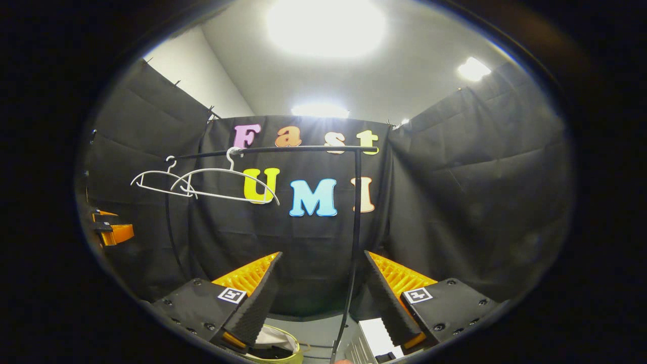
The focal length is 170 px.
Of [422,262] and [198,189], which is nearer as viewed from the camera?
[422,262]

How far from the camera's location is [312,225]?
3.668 feet

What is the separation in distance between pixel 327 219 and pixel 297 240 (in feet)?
0.897

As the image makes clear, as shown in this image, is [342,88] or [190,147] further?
[342,88]

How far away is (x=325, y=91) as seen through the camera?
96.38 inches

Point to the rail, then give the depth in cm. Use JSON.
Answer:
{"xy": [283, 149], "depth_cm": 48.2}

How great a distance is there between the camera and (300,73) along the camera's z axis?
199.0 cm

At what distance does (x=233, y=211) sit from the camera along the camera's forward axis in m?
1.081

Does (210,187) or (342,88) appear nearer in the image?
(210,187)

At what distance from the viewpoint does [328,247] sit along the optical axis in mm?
1074

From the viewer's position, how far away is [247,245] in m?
1.029

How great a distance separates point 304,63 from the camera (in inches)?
70.47

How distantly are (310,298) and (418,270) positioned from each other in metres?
0.805

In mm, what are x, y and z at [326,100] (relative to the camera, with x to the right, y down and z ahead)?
(34, -1827, 2694)

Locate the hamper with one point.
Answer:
[275, 346]

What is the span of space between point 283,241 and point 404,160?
1.114 meters

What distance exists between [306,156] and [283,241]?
0.754 m

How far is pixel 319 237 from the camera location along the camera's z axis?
109.5cm

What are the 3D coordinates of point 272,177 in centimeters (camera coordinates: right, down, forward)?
(-40.2, -7.1, 119.9)
